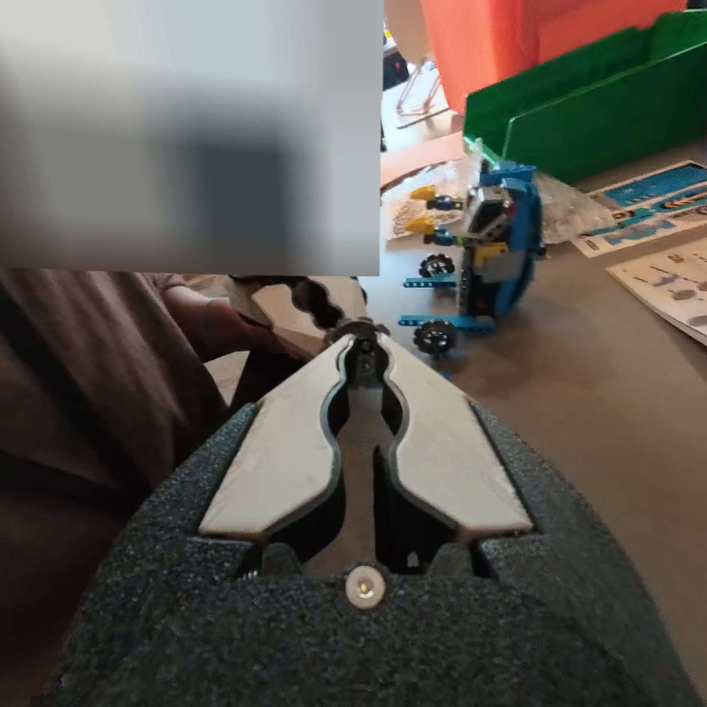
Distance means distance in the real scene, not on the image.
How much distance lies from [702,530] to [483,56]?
743mm

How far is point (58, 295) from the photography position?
0.776 feet

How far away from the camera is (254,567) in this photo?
2.34 inches

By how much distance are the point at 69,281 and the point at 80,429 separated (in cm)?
10.4

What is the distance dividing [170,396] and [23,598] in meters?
0.171

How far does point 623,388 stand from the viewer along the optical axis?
22.9 cm

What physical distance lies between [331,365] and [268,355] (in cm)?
28.4

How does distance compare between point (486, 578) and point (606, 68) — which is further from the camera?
point (606, 68)

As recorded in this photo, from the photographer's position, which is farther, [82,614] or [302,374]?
[302,374]

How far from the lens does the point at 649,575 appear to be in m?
0.156

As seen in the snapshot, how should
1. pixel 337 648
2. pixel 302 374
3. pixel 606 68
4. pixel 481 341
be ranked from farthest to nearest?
1. pixel 606 68
2. pixel 481 341
3. pixel 302 374
4. pixel 337 648

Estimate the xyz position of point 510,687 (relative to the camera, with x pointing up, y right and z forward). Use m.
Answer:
(-0.042, 0.020, 0.039)

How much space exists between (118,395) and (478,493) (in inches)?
10.86

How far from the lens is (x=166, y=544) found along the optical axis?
0.200 ft

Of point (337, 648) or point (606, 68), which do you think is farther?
point (606, 68)

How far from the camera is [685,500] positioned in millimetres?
172

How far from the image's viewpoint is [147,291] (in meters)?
0.323

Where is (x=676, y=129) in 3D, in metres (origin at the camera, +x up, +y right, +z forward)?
(0.270, 0.396, 0.409)

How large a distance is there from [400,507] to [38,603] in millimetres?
231

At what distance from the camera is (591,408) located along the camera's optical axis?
0.747ft

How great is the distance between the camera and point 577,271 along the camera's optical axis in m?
0.330

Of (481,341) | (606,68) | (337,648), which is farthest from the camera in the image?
(606,68)

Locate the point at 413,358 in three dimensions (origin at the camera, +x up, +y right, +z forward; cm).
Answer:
(-0.3, 2.1, 11.4)
